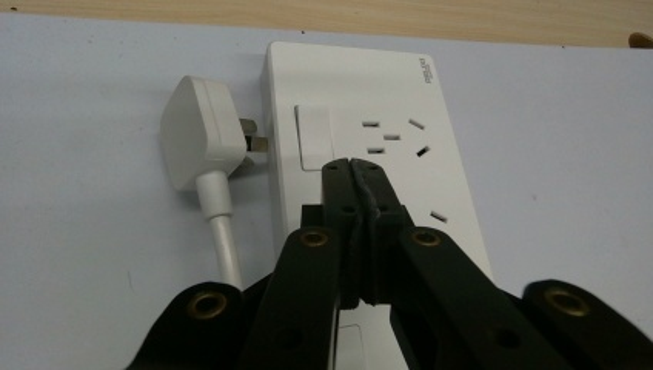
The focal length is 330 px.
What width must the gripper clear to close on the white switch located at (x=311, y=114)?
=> About 0.013 metres
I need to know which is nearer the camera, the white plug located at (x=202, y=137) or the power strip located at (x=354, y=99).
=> The white plug
